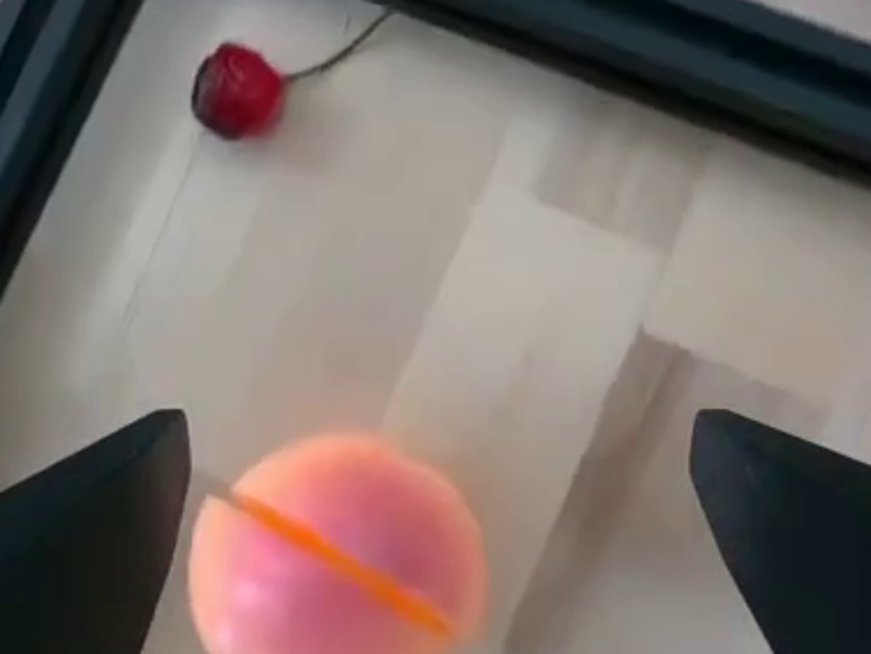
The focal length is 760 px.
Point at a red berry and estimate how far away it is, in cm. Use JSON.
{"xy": [239, 95], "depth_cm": 16.3}
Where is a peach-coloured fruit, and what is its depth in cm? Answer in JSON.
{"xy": [299, 629], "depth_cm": 12.6}
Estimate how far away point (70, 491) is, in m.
0.08
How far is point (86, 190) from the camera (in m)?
0.18
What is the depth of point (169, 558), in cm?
9.7
